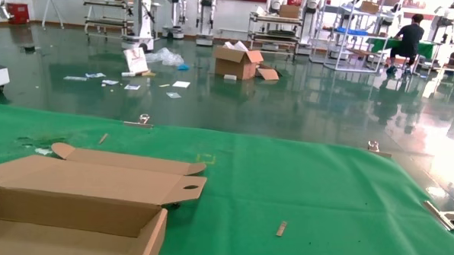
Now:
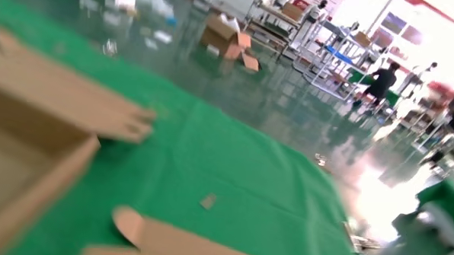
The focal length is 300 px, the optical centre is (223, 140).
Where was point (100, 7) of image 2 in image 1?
[120, 82]
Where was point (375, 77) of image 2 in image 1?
[400, 37]
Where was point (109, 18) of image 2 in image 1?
[130, 87]
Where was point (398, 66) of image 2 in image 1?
[422, 17]
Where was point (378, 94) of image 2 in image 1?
[410, 52]
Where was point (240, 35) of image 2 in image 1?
[249, 53]
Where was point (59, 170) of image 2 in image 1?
[145, 251]
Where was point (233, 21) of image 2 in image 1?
[238, 43]
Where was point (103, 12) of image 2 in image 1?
[124, 84]
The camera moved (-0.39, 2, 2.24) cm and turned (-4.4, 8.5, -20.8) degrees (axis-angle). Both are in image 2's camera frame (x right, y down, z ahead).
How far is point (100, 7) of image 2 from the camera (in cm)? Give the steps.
Same point in image 1: (120, 82)
Lens distortion: small
Corrected for the turn = (120, 82) rotated by (4.4, -8.5, 20.8) degrees = (100, 10)
Disparity in y = 10 - 7 = 3 px, too small to triangulate
Estimated depth: about 342.2 cm
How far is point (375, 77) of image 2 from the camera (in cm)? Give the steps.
Same point in image 1: (400, 37)
Lens distortion: small
Corrected for the turn = (400, 37) rotated by (4.4, -8.5, 20.8) degrees = (375, 79)
Disparity in y = 79 - 77 = 2 px, too small to triangulate
Estimated depth: about 524.2 cm
